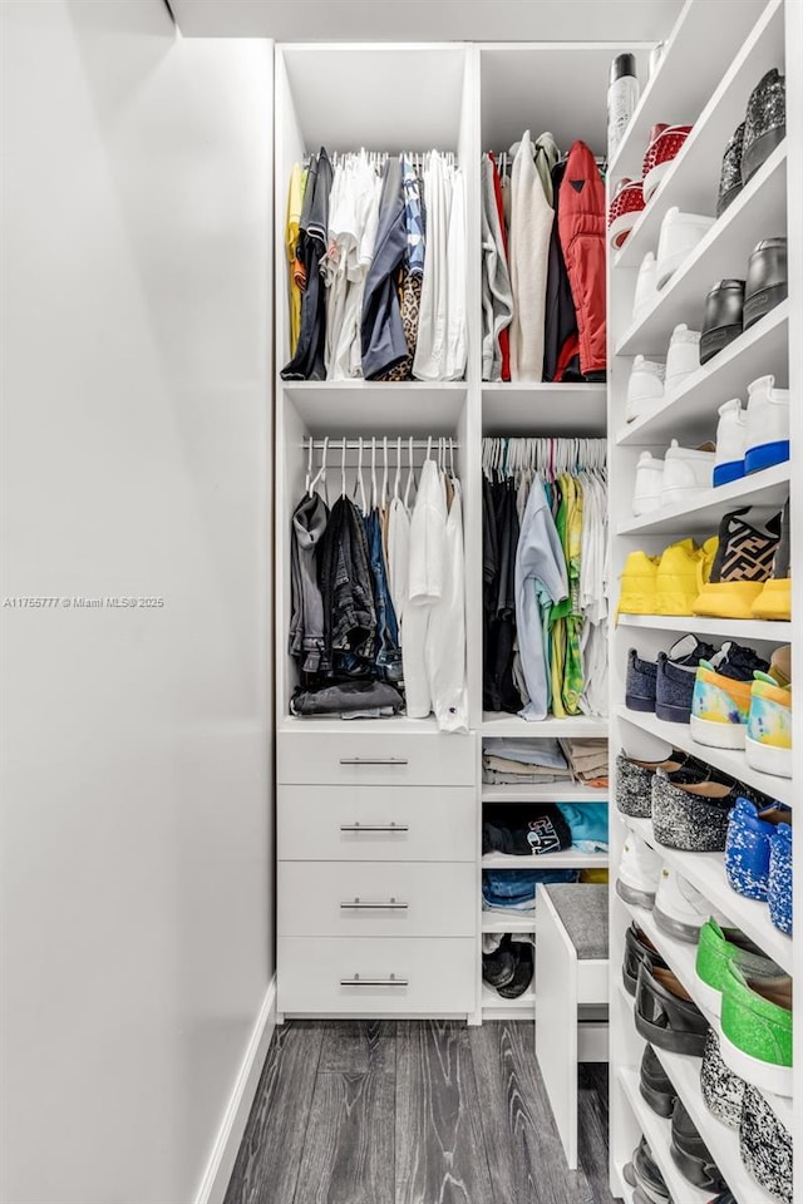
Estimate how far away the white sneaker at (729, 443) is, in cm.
88.1
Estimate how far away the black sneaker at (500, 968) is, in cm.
191.1
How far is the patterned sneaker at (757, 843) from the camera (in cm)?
82.1
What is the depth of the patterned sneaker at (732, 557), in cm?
88.3
